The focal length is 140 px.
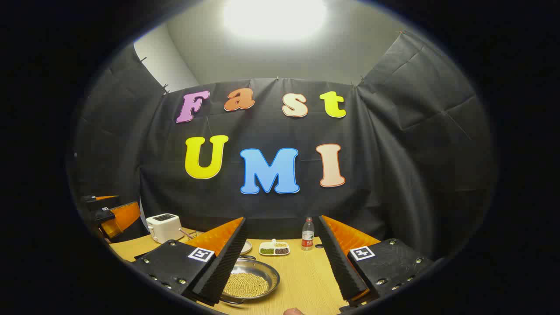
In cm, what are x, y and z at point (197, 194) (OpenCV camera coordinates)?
(-54.7, 24.6, 78.0)

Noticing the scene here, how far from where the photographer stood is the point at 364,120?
0.867 m

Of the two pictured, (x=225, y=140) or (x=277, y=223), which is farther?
(x=225, y=140)

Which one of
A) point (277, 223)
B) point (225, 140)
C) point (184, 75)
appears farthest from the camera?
point (184, 75)

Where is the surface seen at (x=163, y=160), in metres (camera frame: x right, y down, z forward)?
(-0.873, -0.004, 0.772)

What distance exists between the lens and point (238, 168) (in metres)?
0.833

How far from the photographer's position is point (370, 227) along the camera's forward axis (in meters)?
0.719

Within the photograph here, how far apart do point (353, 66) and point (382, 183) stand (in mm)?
2363

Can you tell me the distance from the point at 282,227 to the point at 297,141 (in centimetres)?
60.9

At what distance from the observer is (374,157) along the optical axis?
31.25 inches

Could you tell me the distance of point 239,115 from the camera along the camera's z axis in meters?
0.916

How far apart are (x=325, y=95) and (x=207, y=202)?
1229 millimetres

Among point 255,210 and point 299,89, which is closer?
point 255,210

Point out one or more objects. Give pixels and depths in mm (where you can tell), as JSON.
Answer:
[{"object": "wooden table", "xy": [302, 280]}, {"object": "white toaster", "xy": [163, 227]}, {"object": "water bottle", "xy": [308, 234]}, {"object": "divided dish", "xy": [274, 249], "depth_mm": 604}]

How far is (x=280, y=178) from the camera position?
2.693 ft

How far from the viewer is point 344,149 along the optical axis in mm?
868

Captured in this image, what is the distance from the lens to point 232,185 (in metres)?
0.806

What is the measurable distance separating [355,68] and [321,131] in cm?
213.8
